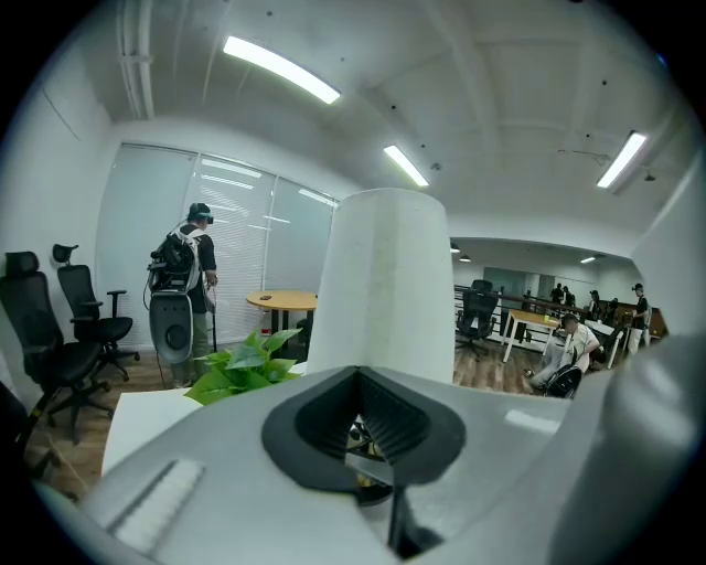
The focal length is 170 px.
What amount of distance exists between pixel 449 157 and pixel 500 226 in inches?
64.03

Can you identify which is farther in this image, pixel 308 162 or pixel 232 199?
pixel 308 162

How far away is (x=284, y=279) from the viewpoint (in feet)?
7.357

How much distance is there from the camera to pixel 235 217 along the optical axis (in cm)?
167.4

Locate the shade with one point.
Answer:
(381, 288)

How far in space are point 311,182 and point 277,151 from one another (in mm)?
675

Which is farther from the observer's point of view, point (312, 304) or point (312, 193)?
point (312, 193)

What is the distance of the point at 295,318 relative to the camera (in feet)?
7.466

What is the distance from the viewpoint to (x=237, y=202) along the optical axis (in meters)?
1.658

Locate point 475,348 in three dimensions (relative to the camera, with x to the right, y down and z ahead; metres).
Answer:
(1.991, 1.064, 2.276)

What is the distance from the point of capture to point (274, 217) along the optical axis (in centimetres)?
201.5

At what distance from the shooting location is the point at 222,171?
4.733 ft

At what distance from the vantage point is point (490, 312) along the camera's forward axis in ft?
6.181

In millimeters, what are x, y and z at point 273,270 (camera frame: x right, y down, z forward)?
(-1095, -168, 2106)

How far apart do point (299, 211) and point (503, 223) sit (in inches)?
137.77

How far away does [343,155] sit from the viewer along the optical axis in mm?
2599

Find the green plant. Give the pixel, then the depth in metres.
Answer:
[237,364], 0.228 metres

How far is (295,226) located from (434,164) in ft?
7.135

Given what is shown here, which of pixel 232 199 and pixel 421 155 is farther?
pixel 421 155
